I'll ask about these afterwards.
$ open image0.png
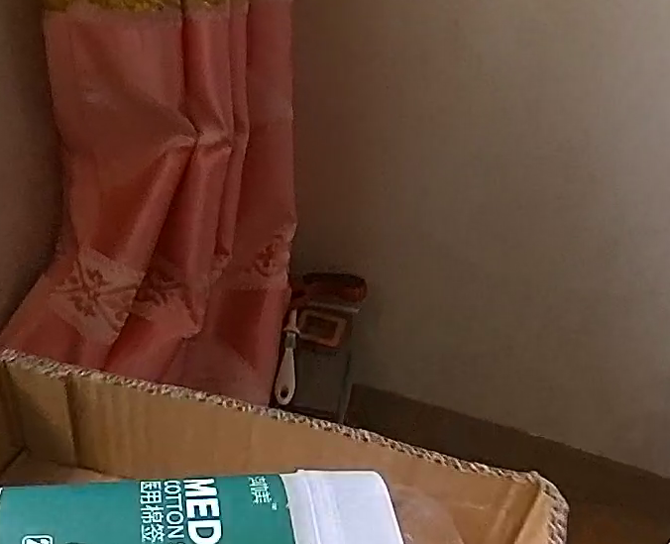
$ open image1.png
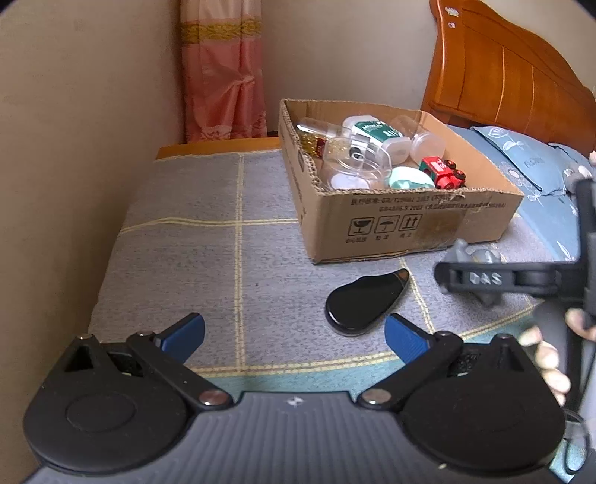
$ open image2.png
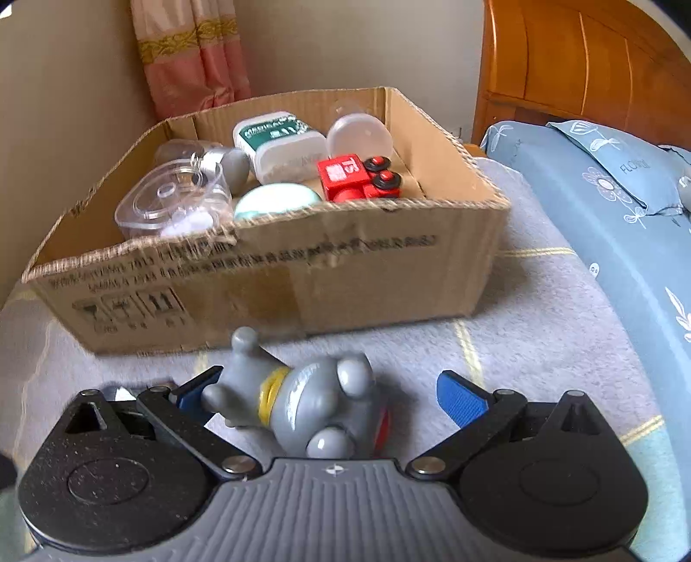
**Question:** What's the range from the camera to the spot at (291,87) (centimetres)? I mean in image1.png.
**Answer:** 95.0 cm.

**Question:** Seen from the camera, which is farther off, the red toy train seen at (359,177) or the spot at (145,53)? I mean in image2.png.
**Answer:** The spot at (145,53).

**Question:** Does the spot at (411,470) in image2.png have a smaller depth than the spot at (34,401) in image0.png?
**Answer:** Yes.

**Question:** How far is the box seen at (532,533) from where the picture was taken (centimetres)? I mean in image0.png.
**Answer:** 27.6 cm.

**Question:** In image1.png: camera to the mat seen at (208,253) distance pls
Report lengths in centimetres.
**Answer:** 24.2 cm.

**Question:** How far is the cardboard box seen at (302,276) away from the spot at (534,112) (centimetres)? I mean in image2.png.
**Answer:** 98.8 cm.

